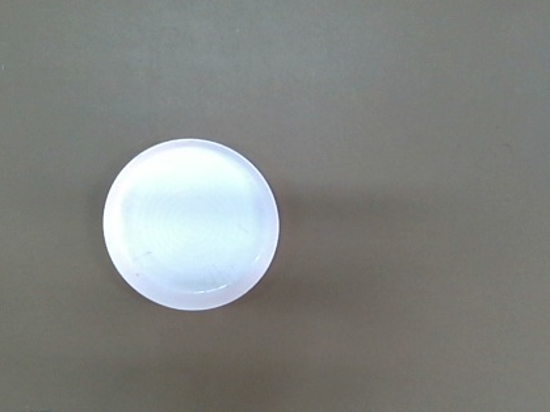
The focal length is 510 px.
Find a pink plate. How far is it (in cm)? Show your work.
Pixel: (192, 225)
Opposite edges: (103, 225), (280, 225)
Span in the image = 280 - 103 = 177 px
Real span: about 18.8 cm
Depth = focal length * real span / span in the image = 510 * 18.8 / 177 = 54.2 cm
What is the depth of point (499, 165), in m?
0.54
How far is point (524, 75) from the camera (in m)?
0.52
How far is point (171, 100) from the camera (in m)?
0.52
